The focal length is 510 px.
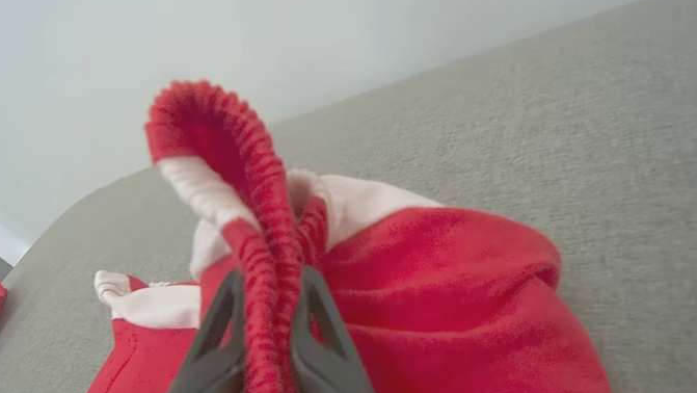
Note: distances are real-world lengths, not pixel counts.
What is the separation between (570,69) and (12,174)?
3.127 feet

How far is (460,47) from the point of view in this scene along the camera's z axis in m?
0.53

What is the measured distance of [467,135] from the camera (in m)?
0.27

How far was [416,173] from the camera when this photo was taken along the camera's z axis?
0.27 meters

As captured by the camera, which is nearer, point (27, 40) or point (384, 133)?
point (384, 133)

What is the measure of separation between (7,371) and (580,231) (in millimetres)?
374

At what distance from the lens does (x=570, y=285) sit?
6.83 inches

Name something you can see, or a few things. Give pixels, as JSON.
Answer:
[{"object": "ribbed waistband", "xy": [259, 199]}]

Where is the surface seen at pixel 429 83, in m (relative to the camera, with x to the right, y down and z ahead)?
(0.053, -0.074, 0.359)

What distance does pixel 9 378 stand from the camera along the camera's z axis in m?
0.32

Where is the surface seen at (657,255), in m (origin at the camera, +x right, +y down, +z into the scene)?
(0.096, 0.019, 0.167)

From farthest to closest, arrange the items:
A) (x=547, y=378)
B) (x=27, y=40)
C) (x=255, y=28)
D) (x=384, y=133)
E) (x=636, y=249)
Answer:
(x=27, y=40) → (x=255, y=28) → (x=384, y=133) → (x=636, y=249) → (x=547, y=378)

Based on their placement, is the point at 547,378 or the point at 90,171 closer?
the point at 547,378

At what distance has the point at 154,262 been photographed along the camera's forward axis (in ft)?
1.11

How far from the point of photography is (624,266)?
16.9cm

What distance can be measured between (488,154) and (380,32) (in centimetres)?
32.1

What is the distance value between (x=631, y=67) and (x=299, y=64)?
0.39 metres

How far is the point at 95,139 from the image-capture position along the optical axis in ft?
2.50
